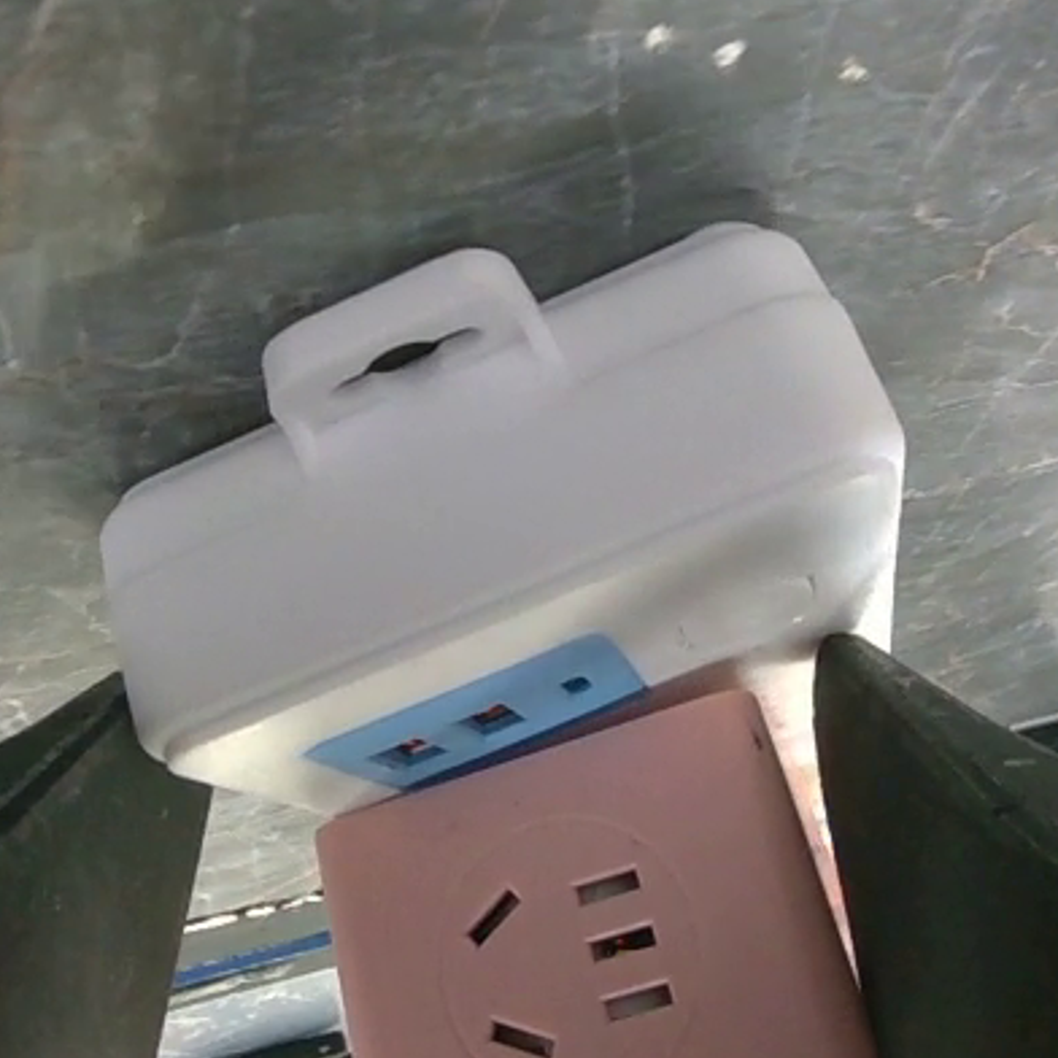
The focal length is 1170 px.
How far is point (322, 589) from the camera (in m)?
0.108
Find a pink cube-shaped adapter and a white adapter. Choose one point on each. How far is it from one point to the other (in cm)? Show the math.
Pink cube-shaped adapter: pixel (600, 994), depth: about 12.1 cm
White adapter: pixel (554, 508), depth: about 10.4 cm
Offset in the image plane: about 5.1 cm
Depth offset = 12.1 - 10.4 = 1.7 cm
Distance = sqrt(offset in the image plane^2 + depth offset^2) = sqrt(5.1^2 + 1.7^2) = 5.4 cm
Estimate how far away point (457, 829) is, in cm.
13.0
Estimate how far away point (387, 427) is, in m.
0.109
